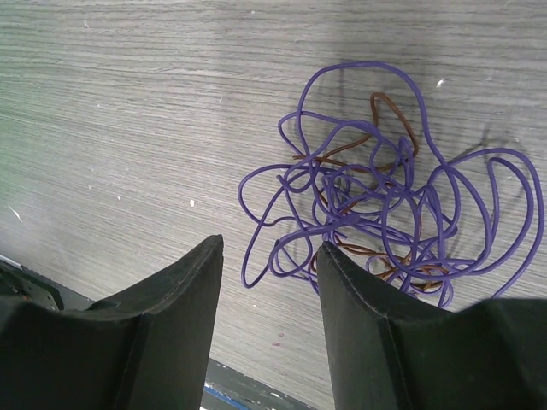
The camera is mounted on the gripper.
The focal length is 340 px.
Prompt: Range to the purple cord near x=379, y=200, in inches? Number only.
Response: 7.0

